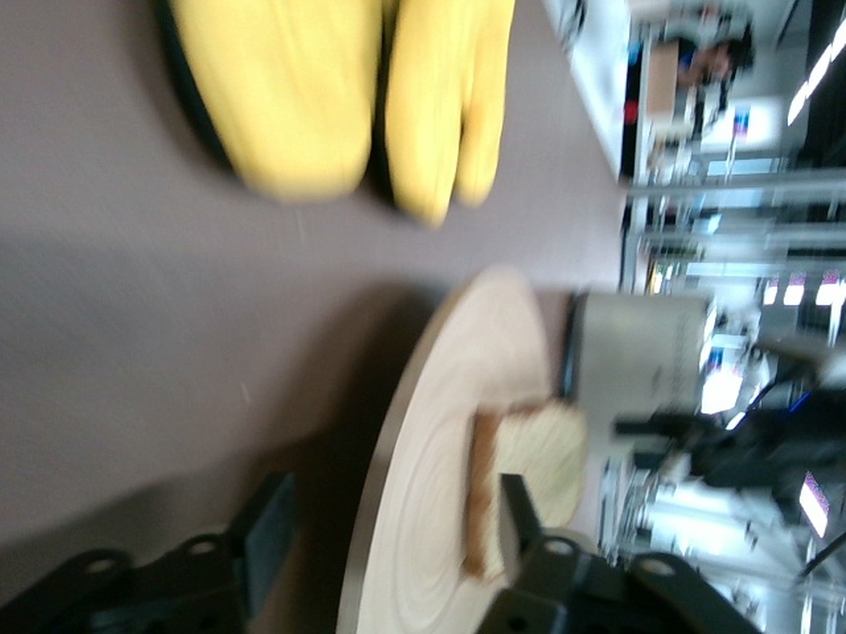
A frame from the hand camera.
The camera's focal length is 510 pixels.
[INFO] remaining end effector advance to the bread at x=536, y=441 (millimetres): 216
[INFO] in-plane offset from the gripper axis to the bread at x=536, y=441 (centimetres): right 9; down 5
